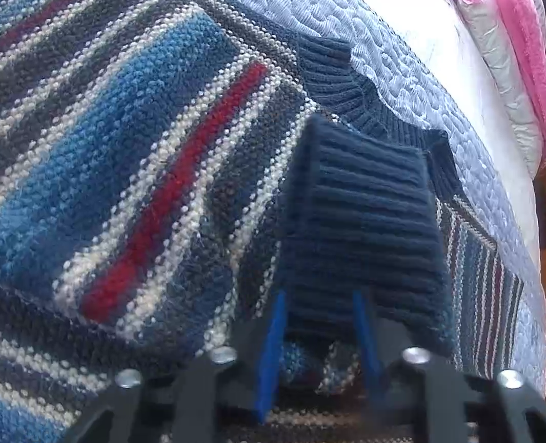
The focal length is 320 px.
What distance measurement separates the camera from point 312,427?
12.7 cm

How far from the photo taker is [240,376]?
75 mm

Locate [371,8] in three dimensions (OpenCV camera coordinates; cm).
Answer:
(9.0, -21.3, 25.0)

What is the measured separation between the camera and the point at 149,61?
117mm

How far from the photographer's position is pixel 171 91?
0.122 meters

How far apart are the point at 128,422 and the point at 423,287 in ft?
0.385

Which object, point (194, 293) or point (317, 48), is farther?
point (317, 48)

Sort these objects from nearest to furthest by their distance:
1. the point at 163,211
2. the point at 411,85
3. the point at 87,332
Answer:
the point at 87,332
the point at 163,211
the point at 411,85

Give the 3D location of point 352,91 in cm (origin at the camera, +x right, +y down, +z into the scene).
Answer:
(5.4, -9.3, 20.5)

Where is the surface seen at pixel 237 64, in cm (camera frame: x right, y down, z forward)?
(-2.1, -8.0, 14.8)

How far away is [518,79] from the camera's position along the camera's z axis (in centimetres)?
59.7

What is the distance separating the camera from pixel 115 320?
0.092 metres

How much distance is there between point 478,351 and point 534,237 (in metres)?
0.636

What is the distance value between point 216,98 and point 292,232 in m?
0.071

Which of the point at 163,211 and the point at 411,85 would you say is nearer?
the point at 163,211

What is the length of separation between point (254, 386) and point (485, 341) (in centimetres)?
28.6

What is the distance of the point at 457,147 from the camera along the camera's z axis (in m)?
0.300

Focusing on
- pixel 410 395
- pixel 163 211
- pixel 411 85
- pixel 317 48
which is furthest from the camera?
pixel 411 85

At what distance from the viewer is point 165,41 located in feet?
0.397

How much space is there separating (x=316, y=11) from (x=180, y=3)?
0.129 metres

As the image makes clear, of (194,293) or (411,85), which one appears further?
(411,85)

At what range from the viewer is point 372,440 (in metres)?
0.143

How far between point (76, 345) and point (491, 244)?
0.372 m
